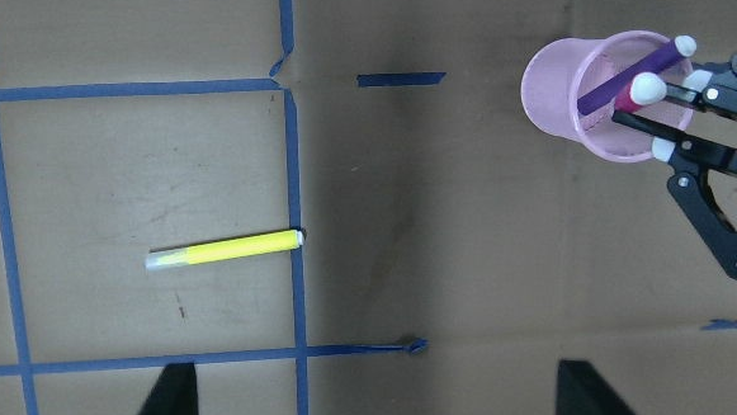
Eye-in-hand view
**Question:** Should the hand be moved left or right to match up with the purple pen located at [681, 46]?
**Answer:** Right

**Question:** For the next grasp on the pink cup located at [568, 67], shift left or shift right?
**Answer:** Right

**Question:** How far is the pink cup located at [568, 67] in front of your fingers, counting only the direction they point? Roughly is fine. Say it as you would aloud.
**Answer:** Two hundred sixty-five millimetres

